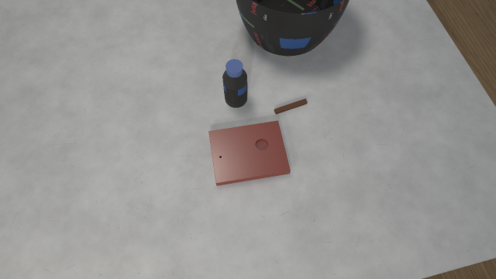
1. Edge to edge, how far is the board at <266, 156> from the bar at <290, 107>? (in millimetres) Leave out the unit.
21
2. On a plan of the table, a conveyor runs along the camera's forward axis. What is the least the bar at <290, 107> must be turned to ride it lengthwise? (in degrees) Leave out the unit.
69
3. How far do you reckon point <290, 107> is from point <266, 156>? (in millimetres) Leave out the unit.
118
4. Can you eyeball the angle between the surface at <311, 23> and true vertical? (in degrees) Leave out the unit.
3
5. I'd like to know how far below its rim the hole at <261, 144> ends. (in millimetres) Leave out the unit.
8
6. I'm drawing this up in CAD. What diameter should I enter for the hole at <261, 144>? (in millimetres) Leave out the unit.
23
